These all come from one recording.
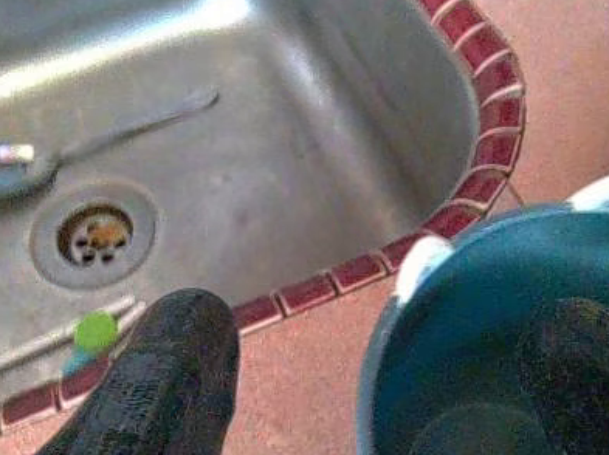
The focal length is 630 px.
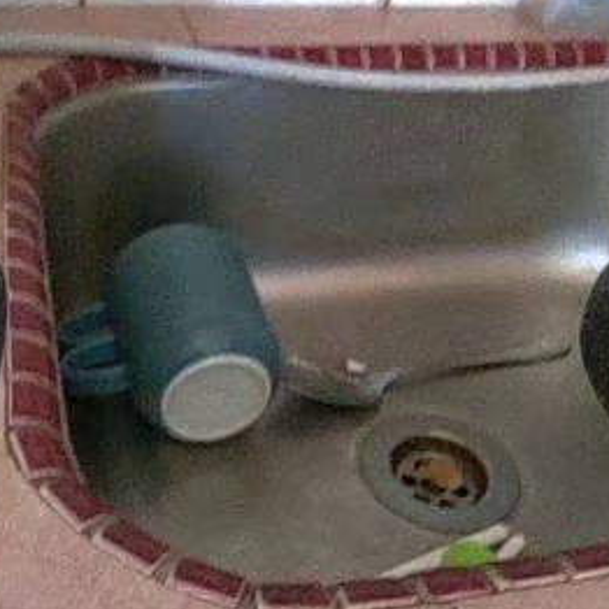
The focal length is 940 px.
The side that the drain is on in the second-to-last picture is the left.
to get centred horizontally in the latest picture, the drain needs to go left.
